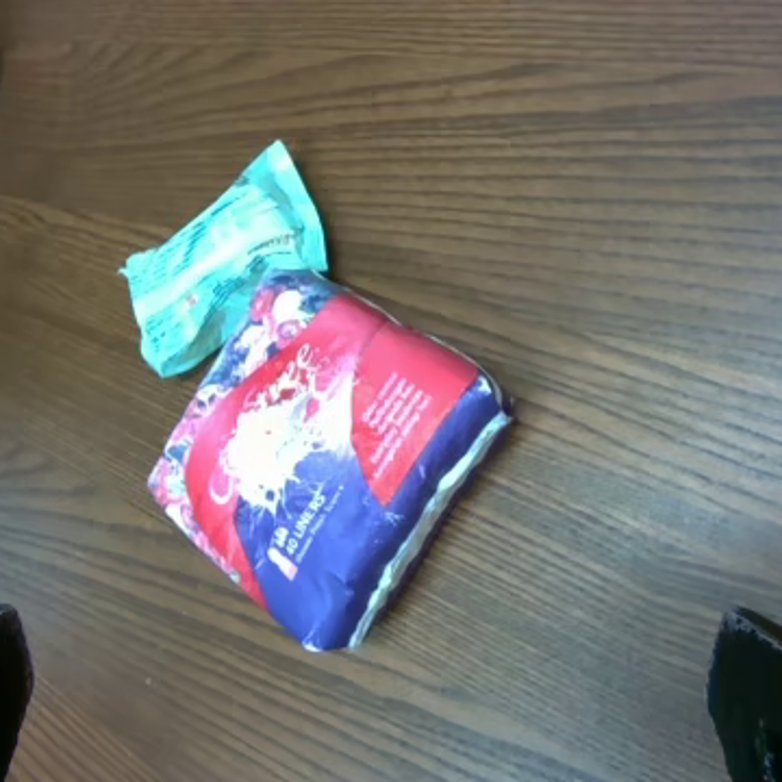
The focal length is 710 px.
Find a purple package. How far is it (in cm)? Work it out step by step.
Position in the image: (339, 426)
Edges: (232, 576), (402, 326)
Size in pixels = sqrt((402 - 232)**2 + (576 - 326)**2) = 302 px
True size ~ 13.0 cm
Depth = focal length * true size / size in pixels = 710 * 13.0 / 302 = 30.6 cm
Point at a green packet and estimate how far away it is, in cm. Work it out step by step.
Position in the image: (253, 235)
Edges: (140, 324), (310, 199)
Size in pixels = sqrt((310 - 140)**2 + (324 - 199)**2) = 211 px
True size ~ 11.6 cm
Depth = focal length * true size / size in pixels = 710 * 11.6 / 211 = 39.0 cm
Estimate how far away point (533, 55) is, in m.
0.334
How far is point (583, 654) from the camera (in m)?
0.281
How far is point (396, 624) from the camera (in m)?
0.322
